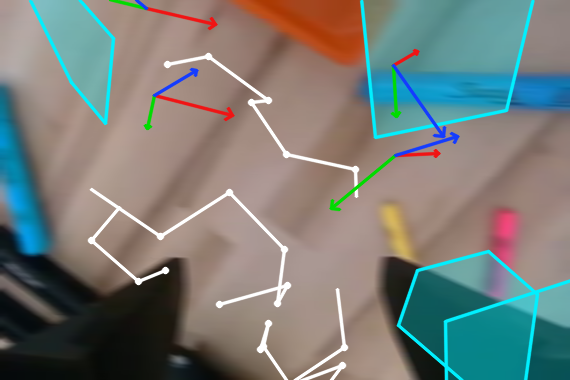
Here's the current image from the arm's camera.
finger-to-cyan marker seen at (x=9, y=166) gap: 22.9 centimeters
